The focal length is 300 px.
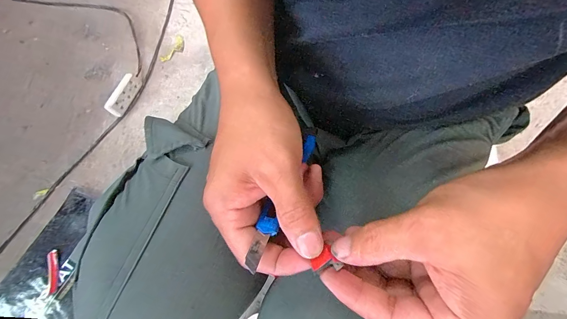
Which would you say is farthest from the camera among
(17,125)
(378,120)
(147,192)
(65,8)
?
(65,8)

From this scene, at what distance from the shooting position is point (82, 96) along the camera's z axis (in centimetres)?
78.4

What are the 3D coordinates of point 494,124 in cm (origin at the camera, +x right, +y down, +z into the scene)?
(20.3, -3.4, 28.5)

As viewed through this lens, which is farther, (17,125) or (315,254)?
(17,125)

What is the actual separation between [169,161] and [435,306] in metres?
0.201

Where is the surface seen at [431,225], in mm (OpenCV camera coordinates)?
(72, 32, 145)

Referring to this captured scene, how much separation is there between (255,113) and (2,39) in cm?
104.1

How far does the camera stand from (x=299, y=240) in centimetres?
18.0

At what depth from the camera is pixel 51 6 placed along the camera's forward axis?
0.886 meters

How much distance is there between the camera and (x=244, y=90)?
0.191 meters

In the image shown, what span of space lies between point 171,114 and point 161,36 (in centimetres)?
26.1

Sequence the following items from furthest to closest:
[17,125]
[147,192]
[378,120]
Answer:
[17,125] → [378,120] → [147,192]

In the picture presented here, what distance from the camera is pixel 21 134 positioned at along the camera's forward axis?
0.730 metres

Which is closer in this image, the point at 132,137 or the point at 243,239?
the point at 243,239

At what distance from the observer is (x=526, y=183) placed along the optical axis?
0.463 ft

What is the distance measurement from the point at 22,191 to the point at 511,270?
87.3 cm

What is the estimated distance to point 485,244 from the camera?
0.137 metres

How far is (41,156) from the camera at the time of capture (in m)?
0.700

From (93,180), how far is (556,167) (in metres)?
0.796

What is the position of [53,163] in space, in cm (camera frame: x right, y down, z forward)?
(-54.6, 1.0, 70.2)

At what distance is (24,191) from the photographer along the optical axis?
0.668 metres

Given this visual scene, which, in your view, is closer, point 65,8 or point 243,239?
point 243,239

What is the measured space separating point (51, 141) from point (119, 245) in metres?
0.694
